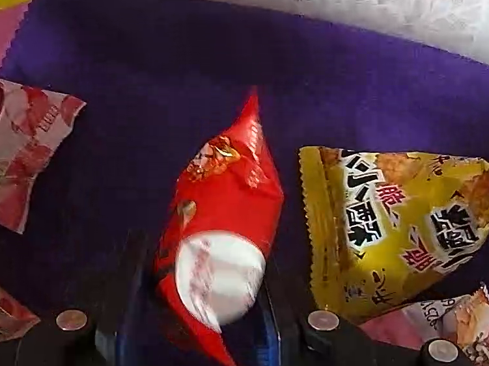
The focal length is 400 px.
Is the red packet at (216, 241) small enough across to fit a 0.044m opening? Yes.
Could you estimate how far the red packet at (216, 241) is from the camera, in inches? It's 3.7in away.
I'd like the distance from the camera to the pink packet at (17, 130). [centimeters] Somewhere near 15.8cm.
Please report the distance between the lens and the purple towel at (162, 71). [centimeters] Roughly 17.6cm from the viewpoint.
